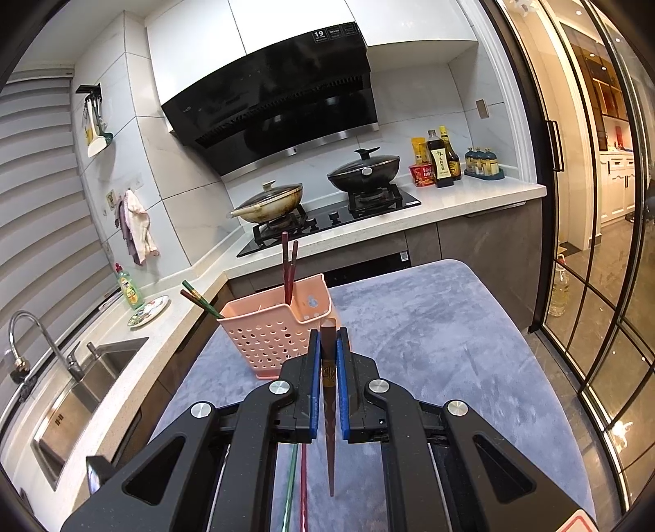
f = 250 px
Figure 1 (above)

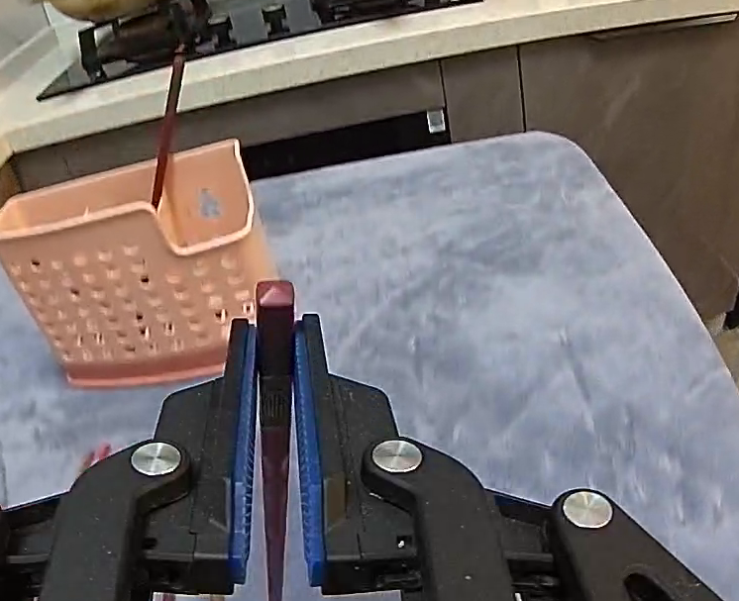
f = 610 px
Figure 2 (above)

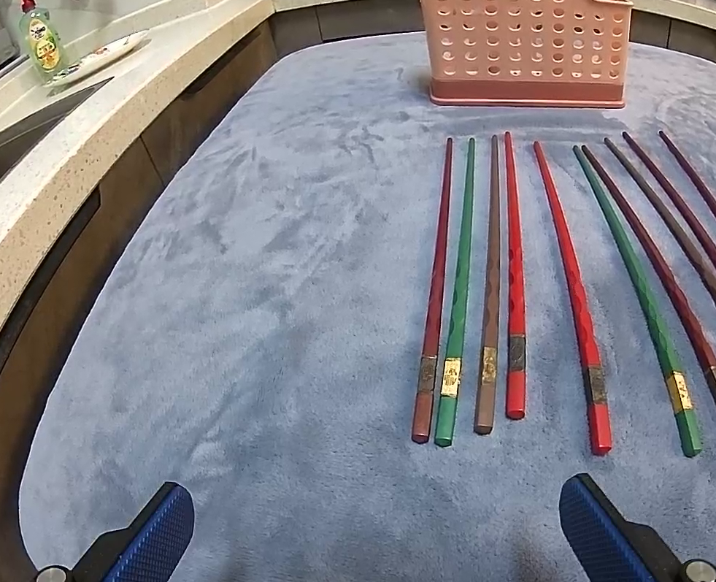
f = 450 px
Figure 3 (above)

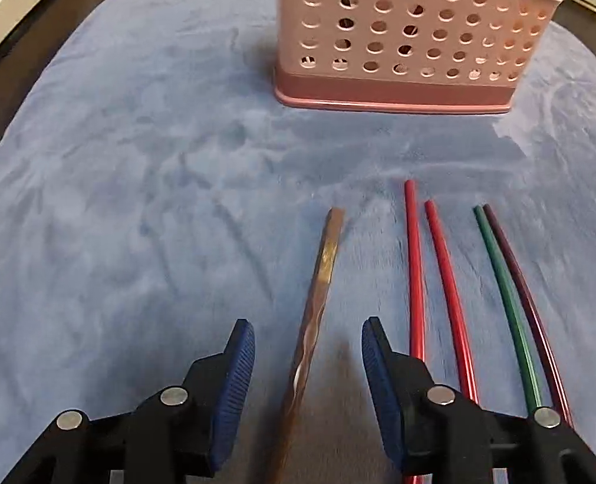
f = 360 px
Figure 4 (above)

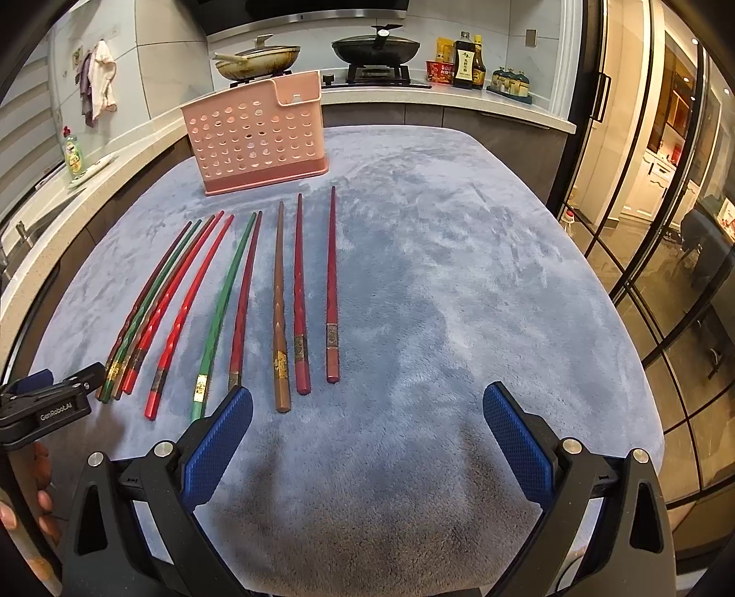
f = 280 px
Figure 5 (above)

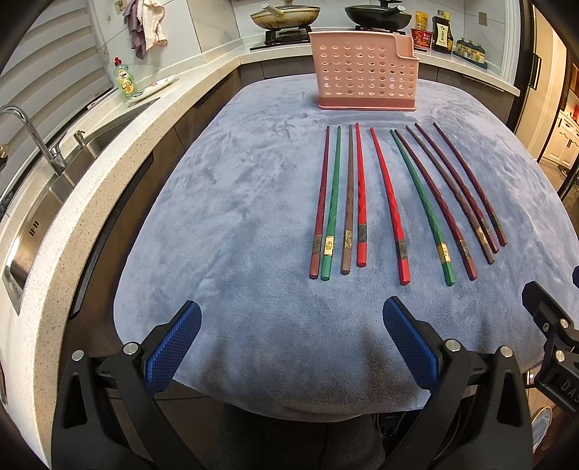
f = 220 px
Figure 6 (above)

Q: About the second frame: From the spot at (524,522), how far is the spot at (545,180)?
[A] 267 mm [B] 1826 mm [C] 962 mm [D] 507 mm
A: [D]
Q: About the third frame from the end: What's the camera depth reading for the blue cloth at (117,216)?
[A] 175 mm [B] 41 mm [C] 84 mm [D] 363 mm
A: [A]
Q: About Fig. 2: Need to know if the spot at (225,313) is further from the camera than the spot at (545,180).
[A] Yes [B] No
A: [B]
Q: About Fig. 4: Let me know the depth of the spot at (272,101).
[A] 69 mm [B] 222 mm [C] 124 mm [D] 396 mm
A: [B]
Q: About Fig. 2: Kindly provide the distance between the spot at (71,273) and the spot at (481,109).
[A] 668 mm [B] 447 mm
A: [A]
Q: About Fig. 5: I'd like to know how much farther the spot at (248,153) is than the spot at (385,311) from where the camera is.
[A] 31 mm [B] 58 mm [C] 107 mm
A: [C]
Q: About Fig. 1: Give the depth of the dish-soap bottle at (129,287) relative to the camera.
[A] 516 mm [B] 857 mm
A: [B]
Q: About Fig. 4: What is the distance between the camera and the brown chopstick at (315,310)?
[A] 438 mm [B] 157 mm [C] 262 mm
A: [B]
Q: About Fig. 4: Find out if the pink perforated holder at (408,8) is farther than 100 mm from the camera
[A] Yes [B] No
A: [A]
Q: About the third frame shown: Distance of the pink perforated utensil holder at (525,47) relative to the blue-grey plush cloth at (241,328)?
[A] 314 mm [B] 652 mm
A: [A]
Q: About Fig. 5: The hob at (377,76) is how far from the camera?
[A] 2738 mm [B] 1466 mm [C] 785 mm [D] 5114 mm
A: [C]
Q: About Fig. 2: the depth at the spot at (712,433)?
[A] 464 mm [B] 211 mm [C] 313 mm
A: [C]
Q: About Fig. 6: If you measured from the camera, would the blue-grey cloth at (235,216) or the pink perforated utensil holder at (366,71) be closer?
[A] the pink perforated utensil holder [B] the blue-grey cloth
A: [B]
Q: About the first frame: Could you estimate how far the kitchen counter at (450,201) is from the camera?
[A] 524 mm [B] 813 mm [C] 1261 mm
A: [B]
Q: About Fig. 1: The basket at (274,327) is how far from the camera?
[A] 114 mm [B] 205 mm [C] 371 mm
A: [C]
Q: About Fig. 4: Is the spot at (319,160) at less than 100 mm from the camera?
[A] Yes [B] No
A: [B]
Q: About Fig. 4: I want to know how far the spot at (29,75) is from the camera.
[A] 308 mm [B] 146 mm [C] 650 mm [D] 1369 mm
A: [A]
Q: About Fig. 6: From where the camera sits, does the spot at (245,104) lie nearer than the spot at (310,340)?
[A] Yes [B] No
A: [B]
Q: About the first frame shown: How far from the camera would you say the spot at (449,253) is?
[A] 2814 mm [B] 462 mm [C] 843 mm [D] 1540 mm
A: [C]
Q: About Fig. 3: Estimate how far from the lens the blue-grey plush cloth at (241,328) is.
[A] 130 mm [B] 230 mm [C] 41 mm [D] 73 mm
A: [B]
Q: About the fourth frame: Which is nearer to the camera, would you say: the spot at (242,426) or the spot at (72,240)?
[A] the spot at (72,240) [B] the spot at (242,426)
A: [B]
